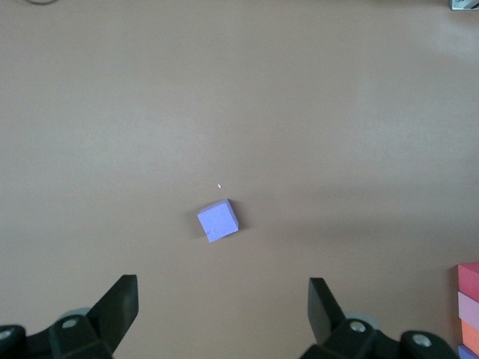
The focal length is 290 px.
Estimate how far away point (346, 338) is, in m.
0.10
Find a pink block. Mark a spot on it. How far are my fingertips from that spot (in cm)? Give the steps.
Where the fingertips would meet: at (223, 292), depth ≈ 16.4 cm
Pink block: at (468, 271), depth ≈ 61.0 cm
Forward = object depth − fingertip depth = 61.0 − 16.4 = 44.6 cm
Right of the fingertips ≈ 49.0 cm
Down from the fingertips ≈ 12.5 cm
Total distance = √(forward² + right² + down²) = √(44.6² + 49.0² + 12.5²) = 67.4 cm
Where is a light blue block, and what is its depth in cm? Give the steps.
Pixel: (218, 220)
Edge pixels: (203, 227), (234, 213)
Size in the image = √((234 − 203)² + (227 − 213)²) = 34 px
True size ≈ 6.5 cm
Distance = focal length × true size / size in the image = 290 × 6.5 / 34 = 55.4 cm
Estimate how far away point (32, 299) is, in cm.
63.7
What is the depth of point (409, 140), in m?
0.61
